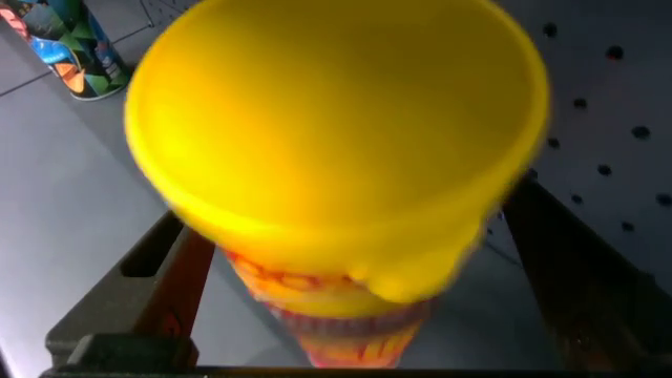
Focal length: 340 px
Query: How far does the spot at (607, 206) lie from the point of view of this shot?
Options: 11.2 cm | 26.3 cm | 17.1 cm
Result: 17.1 cm
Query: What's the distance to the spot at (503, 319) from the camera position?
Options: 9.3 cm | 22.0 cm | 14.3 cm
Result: 22.0 cm
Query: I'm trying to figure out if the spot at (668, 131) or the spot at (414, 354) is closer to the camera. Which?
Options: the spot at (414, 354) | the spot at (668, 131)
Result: the spot at (668, 131)
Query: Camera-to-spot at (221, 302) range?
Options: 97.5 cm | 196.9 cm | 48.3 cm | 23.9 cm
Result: 23.9 cm
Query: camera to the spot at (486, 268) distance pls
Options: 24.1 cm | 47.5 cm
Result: 24.1 cm
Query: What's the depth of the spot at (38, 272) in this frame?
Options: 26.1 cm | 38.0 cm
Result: 26.1 cm
